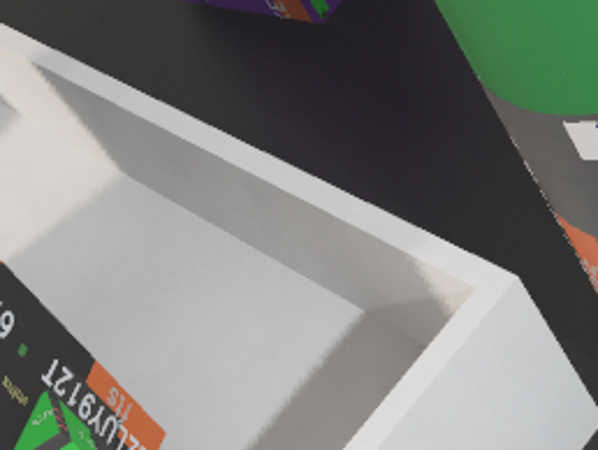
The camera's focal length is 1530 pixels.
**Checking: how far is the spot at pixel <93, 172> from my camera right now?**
66.0 cm

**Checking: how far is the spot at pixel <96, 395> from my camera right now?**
51.4 cm

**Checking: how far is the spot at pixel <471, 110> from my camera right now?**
58.2 cm

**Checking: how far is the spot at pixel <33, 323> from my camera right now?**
48.9 cm

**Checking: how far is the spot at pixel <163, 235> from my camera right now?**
61.3 cm

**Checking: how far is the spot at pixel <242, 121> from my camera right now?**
64.0 cm

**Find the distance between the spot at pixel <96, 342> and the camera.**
59.3 cm

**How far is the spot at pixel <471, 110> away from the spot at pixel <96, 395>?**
18.0 cm

